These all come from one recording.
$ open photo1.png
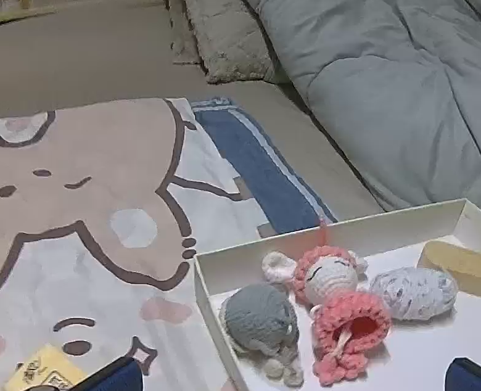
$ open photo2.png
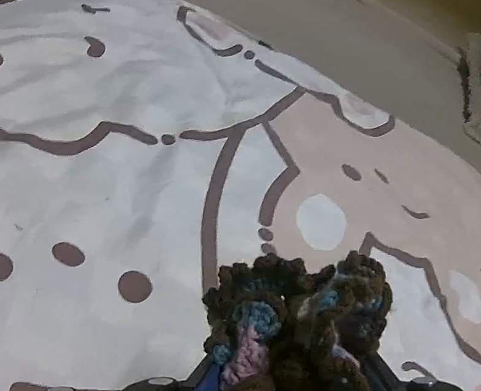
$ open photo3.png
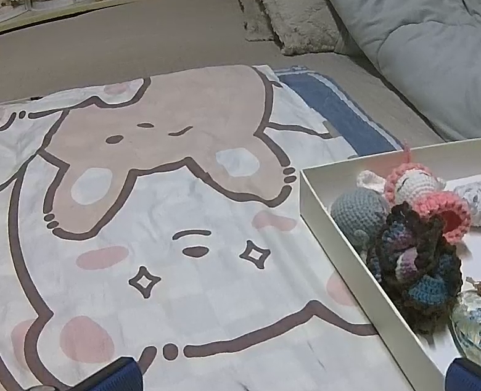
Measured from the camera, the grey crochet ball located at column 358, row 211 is 38 cm away.
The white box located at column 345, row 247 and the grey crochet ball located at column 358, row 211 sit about 4 cm from each other.
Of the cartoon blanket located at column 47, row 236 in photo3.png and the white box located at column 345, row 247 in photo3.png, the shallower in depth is the white box.
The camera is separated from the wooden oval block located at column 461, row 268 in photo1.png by 41 cm.
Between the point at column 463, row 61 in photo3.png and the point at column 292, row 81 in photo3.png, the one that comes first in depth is the point at column 463, row 61 in photo3.png.
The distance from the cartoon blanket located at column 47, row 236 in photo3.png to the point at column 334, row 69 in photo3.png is 59 cm.
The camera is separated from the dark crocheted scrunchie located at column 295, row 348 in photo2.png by 12 cm.
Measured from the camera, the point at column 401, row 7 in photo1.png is 71 cm away.
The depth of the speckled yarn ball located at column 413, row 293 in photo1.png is 36 cm.
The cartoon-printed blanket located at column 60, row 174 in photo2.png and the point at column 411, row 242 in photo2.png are 31 cm apart.
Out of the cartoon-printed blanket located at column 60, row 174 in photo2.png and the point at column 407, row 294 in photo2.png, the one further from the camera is the point at column 407, row 294 in photo2.png.
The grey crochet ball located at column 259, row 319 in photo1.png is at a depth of 32 cm.
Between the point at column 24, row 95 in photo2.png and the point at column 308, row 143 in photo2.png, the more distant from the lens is the point at column 308, row 143 in photo2.png.
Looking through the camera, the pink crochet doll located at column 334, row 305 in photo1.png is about 32 cm away.
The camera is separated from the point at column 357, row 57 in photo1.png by 66 cm.
